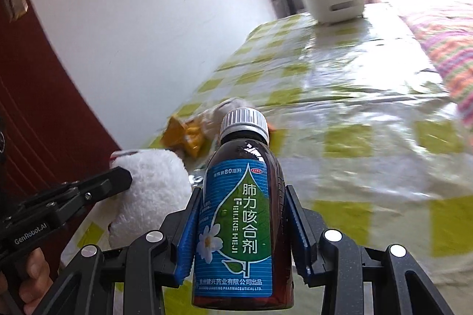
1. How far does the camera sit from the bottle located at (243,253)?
Roughly 8 cm from the viewpoint.
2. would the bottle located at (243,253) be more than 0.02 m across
Yep
